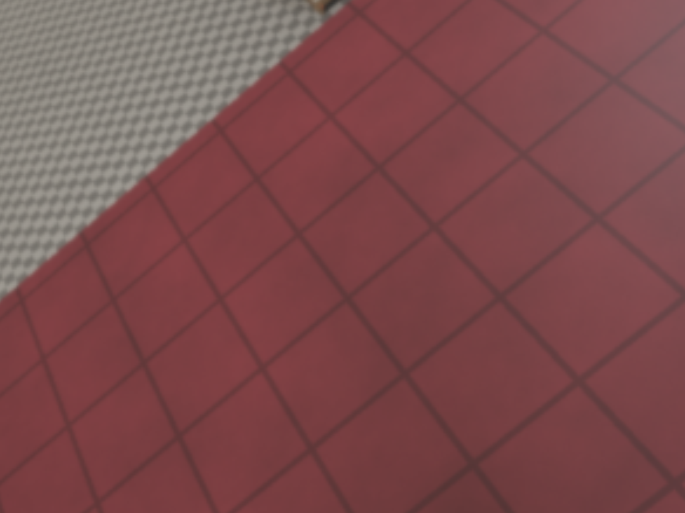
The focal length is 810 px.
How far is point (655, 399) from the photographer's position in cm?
29.8

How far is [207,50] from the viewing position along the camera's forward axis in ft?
6.64

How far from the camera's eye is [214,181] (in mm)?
471

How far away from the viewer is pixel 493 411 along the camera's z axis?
0.32 meters

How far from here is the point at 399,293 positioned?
374mm

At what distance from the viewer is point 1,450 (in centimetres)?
43.7

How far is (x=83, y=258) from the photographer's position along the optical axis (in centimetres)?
48.9

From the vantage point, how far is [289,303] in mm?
400
